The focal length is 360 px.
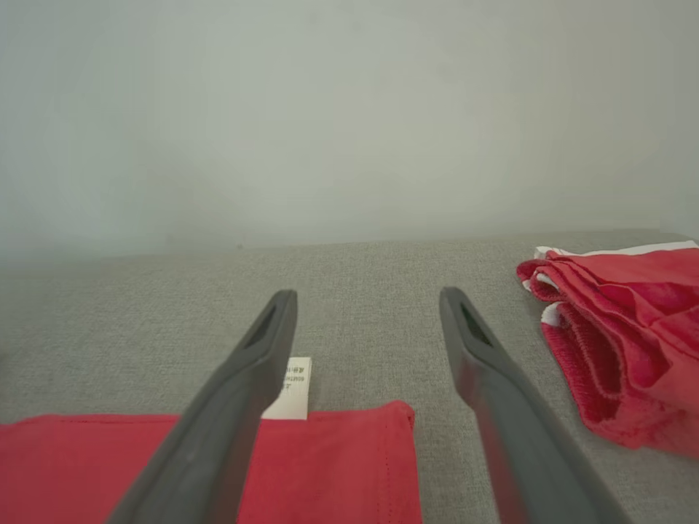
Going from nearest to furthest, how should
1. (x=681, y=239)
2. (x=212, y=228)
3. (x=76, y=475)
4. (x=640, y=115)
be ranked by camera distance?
(x=76, y=475), (x=681, y=239), (x=640, y=115), (x=212, y=228)

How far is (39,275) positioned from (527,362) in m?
0.41

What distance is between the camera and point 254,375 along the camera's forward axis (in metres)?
0.08

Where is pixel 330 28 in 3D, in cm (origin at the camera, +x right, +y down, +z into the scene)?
(-1.8, -22.7, 34.5)

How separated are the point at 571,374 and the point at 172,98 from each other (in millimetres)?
447

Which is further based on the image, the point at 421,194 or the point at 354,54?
the point at 421,194

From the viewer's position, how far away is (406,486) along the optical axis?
159mm

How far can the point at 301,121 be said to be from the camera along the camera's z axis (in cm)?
40.3

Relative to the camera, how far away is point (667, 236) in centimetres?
32.9

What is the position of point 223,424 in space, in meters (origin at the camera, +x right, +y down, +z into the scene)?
(-0.023, 0.030, 0.068)

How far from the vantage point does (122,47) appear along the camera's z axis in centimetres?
36.8

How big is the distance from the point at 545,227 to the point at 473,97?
206mm

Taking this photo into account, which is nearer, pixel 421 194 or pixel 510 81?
pixel 510 81

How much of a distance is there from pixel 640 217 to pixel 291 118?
0.47 m

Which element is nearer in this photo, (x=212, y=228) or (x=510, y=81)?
(x=510, y=81)

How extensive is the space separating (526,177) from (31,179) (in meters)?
0.62

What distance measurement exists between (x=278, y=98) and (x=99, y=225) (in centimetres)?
31.3

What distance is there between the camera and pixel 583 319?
0.648 ft

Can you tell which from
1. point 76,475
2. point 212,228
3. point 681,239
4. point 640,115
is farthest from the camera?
point 212,228

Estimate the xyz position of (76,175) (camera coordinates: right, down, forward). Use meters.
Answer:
(-0.337, -0.108, 0.460)

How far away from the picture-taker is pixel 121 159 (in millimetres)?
444

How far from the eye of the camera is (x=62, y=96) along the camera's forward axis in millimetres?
401

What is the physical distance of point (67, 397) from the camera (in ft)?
0.72
